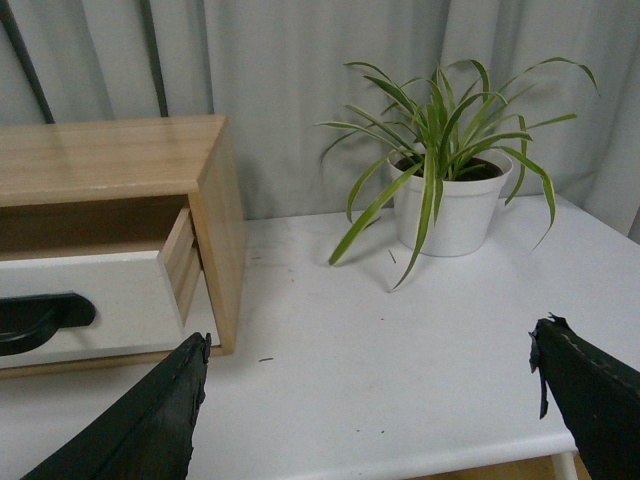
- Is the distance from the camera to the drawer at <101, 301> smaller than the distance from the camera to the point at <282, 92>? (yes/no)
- Yes
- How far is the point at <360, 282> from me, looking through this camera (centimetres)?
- 56.4 centimetres or so.
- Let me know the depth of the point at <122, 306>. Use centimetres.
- Looks like 27.9 centimetres.
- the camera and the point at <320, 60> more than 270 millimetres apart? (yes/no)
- Yes
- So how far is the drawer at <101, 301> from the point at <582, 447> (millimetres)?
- About 283 millimetres apart.
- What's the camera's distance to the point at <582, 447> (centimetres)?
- Looks like 8.4 centimetres.
